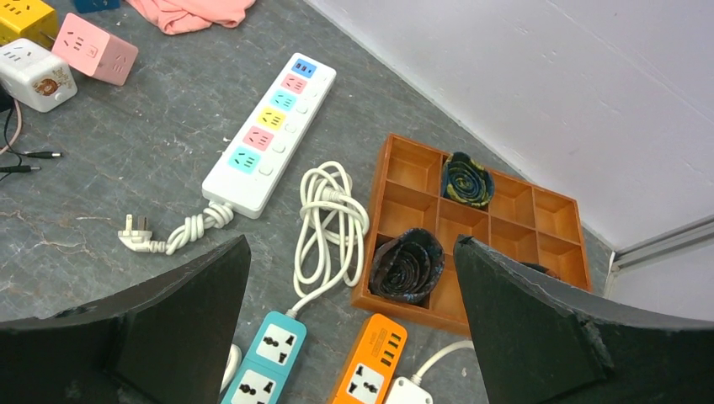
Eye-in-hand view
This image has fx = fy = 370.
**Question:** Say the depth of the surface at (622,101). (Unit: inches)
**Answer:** 21.1 in

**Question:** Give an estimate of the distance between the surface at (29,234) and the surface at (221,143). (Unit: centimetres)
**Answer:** 23.7 cm

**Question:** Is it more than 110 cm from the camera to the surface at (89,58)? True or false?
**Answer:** false

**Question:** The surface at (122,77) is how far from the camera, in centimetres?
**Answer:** 50.3 cm

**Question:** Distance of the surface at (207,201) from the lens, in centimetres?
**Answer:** 46.9 cm

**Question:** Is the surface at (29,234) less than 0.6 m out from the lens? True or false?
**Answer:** true

